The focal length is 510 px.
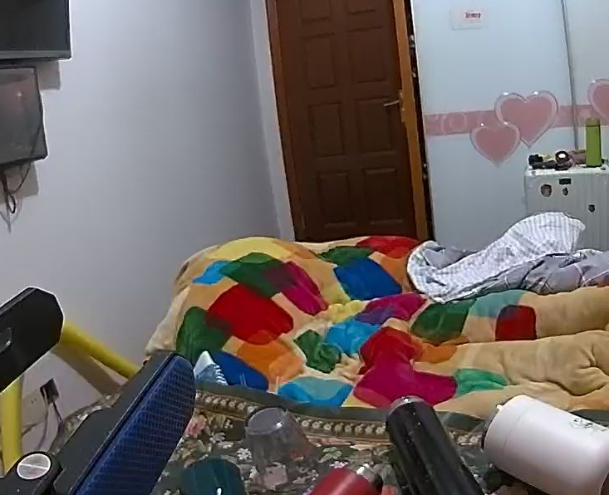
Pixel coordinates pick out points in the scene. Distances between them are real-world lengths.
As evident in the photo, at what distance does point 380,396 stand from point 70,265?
4.116 feet

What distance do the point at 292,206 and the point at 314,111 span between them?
1.990ft

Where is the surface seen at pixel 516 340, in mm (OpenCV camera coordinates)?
(372, 172, 852)

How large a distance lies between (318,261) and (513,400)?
2.726ft

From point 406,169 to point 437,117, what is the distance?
695 mm

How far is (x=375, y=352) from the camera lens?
908mm

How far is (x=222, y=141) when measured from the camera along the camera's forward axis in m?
2.66

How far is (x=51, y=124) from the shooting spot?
154.5cm

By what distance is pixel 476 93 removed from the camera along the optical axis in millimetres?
2114

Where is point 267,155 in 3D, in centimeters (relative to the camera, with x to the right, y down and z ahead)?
(-23.5, -56.4, 316.8)

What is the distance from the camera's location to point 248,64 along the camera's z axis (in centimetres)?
292.6

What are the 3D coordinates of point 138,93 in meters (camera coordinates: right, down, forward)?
(-0.709, -0.616, 1.994)

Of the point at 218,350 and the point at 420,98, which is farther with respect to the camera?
the point at 420,98

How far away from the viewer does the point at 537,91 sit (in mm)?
2006

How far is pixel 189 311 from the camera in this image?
1.09m

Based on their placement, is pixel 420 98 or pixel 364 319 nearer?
pixel 364 319

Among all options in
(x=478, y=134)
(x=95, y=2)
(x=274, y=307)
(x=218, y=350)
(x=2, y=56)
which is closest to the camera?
(x=218, y=350)

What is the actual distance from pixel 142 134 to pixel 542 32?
176.7 cm

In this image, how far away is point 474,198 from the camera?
7.369ft

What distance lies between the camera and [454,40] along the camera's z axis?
208.0 cm

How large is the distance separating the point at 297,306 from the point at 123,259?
106.1 centimetres

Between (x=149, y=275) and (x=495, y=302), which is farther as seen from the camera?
(x=149, y=275)

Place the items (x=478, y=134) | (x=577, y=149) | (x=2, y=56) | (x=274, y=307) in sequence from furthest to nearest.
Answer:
1. (x=478, y=134)
2. (x=577, y=149)
3. (x=2, y=56)
4. (x=274, y=307)
